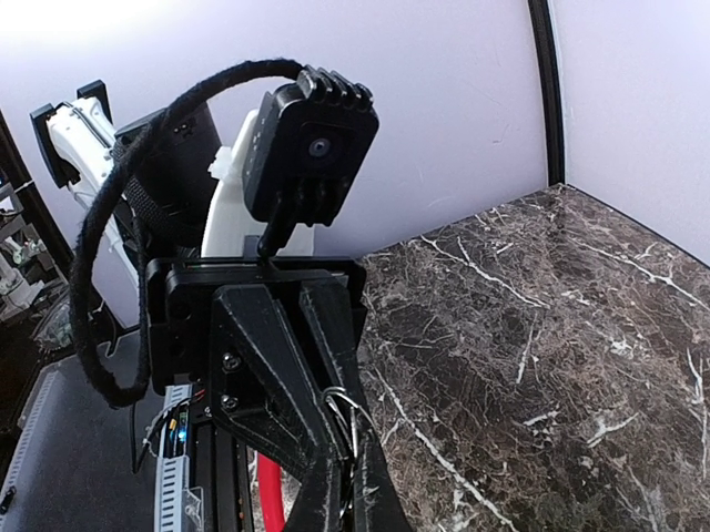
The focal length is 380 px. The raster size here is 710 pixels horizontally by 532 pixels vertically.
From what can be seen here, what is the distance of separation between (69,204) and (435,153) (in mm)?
681

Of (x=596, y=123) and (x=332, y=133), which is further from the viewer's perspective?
(x=596, y=123)

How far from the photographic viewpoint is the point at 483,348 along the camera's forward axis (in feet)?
1.439

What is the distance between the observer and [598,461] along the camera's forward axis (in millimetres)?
274

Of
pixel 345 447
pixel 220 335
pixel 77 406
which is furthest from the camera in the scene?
pixel 77 406

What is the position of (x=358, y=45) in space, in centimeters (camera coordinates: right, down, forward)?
(2.4, -36.4, 55.5)

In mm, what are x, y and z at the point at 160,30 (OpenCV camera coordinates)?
(-284, -365, 462)

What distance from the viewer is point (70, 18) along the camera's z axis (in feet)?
1.317

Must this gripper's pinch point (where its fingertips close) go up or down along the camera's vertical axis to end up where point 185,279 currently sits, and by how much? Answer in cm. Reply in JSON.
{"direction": "up", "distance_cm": 4.7}

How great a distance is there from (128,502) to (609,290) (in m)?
0.695

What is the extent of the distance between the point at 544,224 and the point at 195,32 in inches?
26.15

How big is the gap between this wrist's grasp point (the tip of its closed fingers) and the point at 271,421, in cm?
5.4

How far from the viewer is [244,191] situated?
12.8 centimetres

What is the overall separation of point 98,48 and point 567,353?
2.595 feet

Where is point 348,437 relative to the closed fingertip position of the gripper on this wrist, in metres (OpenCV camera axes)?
(0.001, -0.001, 0.012)

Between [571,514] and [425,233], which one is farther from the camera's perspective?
[425,233]

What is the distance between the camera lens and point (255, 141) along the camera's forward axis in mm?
120

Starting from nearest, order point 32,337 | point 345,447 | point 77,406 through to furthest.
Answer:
point 345,447 < point 77,406 < point 32,337

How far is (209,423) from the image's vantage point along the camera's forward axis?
0.447 metres

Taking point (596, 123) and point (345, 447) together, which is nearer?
point (345, 447)

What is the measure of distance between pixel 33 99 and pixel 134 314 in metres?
0.457

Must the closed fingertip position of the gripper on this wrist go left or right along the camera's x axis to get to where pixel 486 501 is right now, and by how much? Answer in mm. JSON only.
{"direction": "right", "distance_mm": 130}

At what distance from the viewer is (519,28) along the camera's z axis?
591mm

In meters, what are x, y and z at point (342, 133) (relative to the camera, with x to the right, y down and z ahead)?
(-0.001, -0.042, 0.116)

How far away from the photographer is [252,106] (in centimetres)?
56.2

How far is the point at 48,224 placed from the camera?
53.5 cm

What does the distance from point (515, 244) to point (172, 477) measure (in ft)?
1.998
